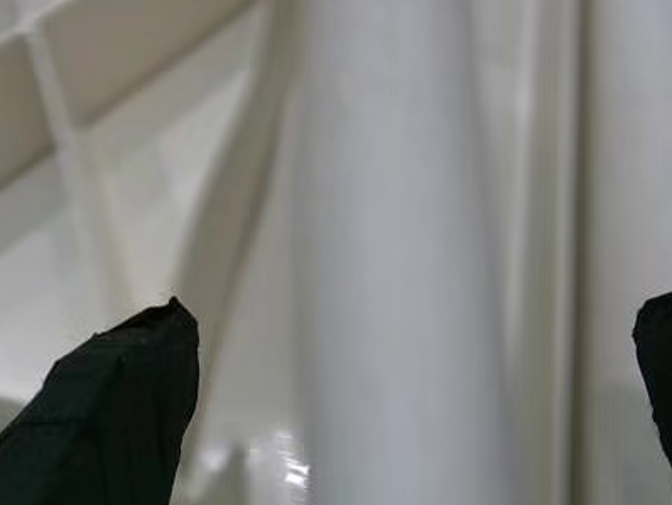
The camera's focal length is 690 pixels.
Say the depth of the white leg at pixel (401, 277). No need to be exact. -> Somewhere near 12 cm.
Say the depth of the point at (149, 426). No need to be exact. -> Somewhere near 8 cm.
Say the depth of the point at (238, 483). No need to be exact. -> Somewhere near 13 cm.
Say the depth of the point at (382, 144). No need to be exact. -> Somewhere near 13 cm.
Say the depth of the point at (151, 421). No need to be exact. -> Somewhere near 8 cm.
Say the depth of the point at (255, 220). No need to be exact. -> Somewhere near 16 cm.
